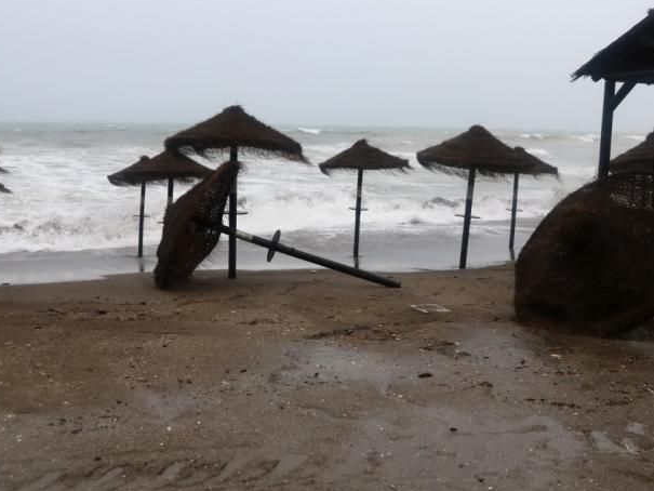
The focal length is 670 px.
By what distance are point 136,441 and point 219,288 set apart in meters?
5.97

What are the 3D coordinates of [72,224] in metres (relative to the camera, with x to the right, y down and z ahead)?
(-7.21, -0.60, 18.87)

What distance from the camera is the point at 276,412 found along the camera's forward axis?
4772 mm

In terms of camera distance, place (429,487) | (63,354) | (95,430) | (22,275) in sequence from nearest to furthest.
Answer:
(429,487), (95,430), (63,354), (22,275)

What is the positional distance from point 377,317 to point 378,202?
18.6 metres

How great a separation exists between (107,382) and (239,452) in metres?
1.75

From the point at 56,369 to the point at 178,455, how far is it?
2.11 meters

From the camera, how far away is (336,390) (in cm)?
522

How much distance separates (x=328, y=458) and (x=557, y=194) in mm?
26728

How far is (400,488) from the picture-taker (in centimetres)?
372

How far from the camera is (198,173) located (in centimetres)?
1389

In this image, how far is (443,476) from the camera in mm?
3859

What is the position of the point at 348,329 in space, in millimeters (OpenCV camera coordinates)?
(227, 883, 7123)

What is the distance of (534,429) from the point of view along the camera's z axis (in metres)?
4.49

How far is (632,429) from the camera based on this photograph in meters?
4.51

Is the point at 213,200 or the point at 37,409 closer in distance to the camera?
the point at 37,409

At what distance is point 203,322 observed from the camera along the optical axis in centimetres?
744

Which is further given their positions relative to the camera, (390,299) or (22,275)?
(22,275)

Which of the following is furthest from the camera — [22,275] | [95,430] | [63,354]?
[22,275]

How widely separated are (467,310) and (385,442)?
4.00 metres

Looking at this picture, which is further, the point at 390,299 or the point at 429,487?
the point at 390,299

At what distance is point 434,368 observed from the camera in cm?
576

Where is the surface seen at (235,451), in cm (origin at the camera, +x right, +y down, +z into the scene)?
(-56, 126, 415)
